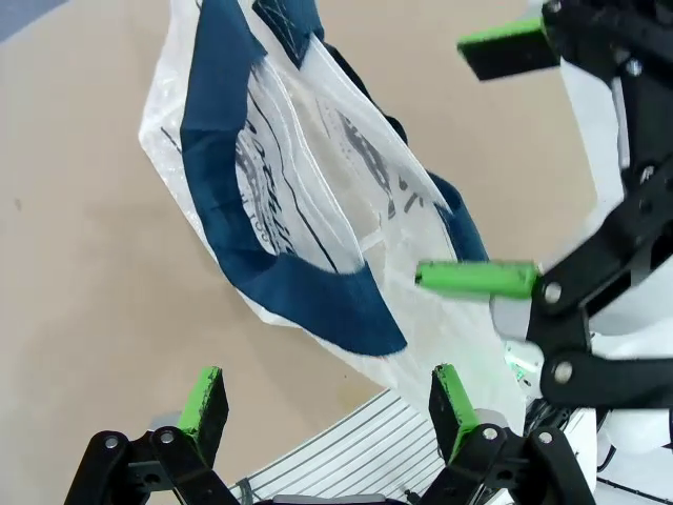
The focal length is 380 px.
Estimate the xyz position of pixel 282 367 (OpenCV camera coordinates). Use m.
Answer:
(-0.071, 0.110, 0.427)

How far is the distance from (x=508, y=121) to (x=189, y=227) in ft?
1.60

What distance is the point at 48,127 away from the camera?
0.29 m

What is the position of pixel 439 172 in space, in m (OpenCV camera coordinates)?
(0.127, -0.135, 0.483)

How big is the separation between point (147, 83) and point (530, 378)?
81.2 cm

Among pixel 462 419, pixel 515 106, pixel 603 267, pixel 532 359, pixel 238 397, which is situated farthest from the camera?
pixel 532 359

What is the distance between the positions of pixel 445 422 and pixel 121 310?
1.154 feet

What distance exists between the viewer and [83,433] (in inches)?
13.20

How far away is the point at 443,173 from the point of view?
48.6 cm

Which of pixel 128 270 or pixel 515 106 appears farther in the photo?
pixel 515 106

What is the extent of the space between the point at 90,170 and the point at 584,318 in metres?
0.41

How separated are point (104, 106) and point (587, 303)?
0.43 m

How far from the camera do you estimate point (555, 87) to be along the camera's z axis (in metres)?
0.58

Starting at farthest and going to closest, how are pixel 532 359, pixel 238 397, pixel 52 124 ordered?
pixel 532 359, pixel 238 397, pixel 52 124

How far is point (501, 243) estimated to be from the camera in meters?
0.55

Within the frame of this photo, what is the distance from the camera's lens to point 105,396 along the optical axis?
0.35 meters

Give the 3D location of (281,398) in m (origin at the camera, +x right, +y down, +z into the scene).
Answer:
(-0.075, 0.149, 0.431)

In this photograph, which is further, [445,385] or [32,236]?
[32,236]

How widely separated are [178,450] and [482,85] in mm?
586

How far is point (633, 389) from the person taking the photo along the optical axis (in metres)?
0.07

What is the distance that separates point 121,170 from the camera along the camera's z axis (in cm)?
33.2

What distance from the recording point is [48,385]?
1.037ft

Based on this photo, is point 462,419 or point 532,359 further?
point 532,359
